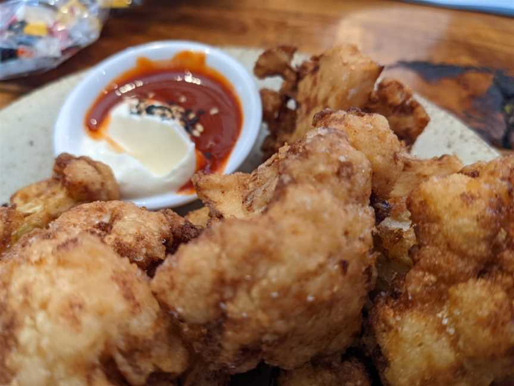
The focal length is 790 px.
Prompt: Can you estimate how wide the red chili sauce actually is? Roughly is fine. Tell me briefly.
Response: 2 inches or so.

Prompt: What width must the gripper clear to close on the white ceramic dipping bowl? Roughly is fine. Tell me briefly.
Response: About 3 inches across.

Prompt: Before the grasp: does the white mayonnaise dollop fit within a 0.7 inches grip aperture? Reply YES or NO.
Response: NO

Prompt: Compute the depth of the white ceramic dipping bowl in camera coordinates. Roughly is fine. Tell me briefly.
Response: Estimated at 13 inches.

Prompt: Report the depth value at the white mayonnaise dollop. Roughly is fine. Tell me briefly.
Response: I'd estimate 12 inches.

